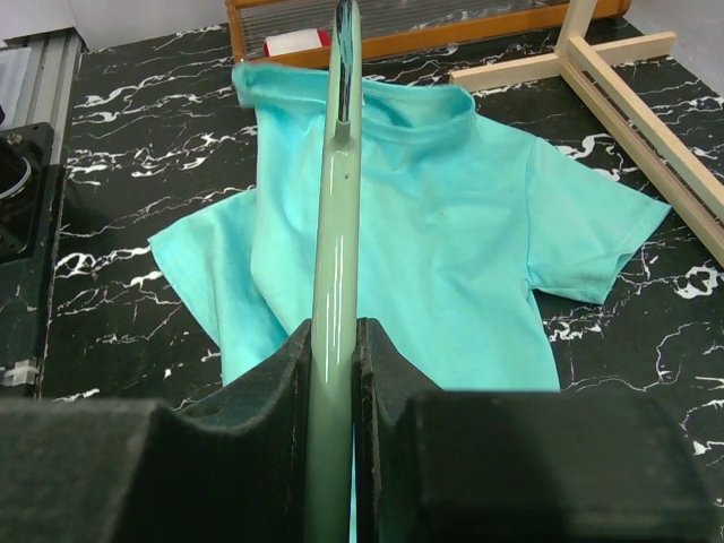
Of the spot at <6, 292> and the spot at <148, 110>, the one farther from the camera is the spot at <148, 110>.
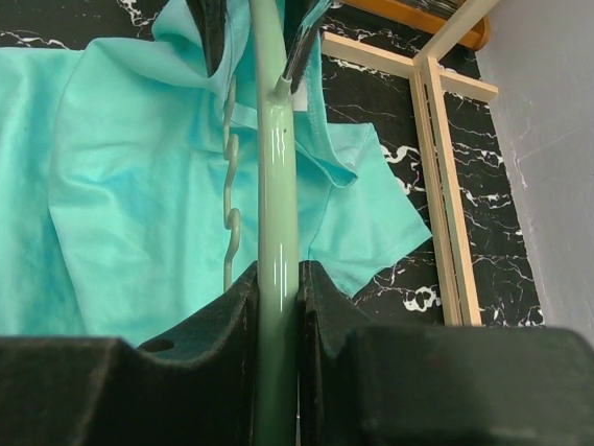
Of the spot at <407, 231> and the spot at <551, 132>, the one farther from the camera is the spot at <551, 132>.
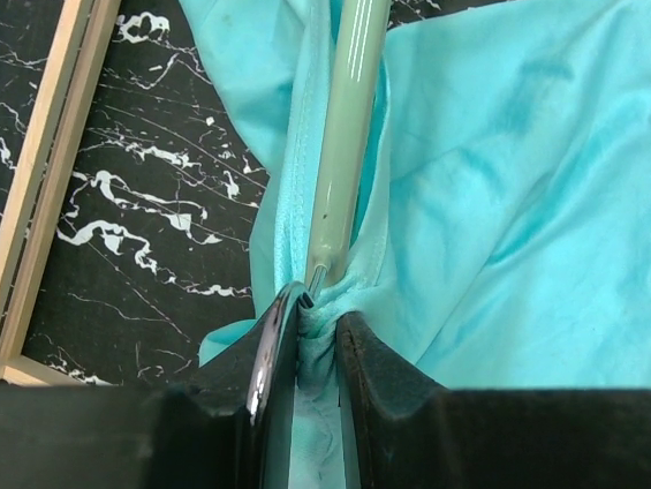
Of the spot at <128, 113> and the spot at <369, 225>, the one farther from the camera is the spot at <128, 113>.
